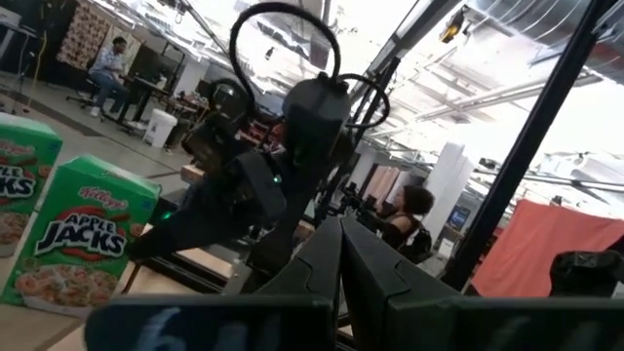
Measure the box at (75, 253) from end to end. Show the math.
Real size ≈ 13.0 cm
Opposite edges: (50, 311), (115, 166)
Size in pixels = √((115 − 50)² + (311 − 166)²) = 159 px
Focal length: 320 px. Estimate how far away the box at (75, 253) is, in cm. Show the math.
Distance = focal length × real size / size in pixels = 320 × 13.0 / 159 = 26.2 cm
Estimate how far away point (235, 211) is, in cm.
27.7
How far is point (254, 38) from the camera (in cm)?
484.6
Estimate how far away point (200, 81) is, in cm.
514.1
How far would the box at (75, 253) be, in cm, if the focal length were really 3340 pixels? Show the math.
Distance = focal length × real size / size in pixels = 3340 × 13.0 / 159 = 273.1 cm
